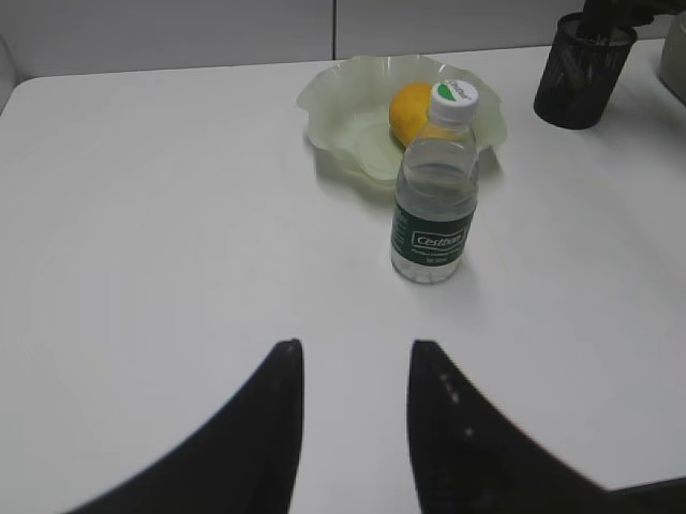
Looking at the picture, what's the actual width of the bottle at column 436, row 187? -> ~5.7 cm.
